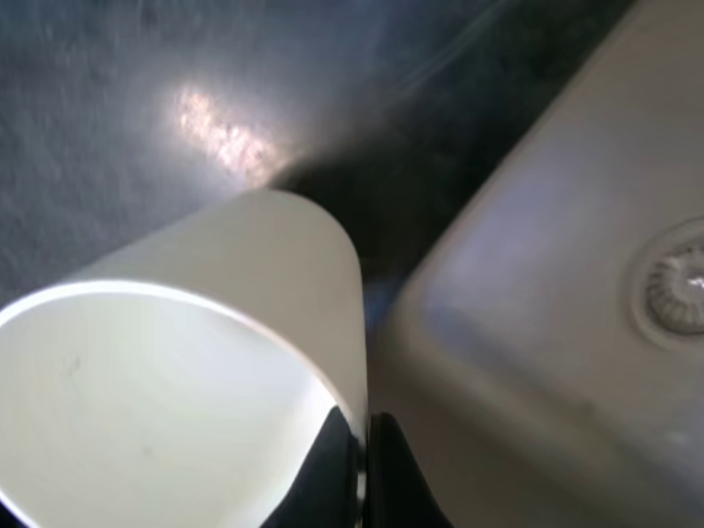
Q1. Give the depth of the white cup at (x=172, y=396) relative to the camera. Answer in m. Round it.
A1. 0.13 m

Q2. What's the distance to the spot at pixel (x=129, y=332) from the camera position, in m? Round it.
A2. 0.13 m

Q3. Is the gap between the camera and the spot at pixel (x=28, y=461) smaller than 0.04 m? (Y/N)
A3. N

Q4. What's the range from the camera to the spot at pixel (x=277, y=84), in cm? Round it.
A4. 16 cm

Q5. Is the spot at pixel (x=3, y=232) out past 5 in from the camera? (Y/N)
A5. Y

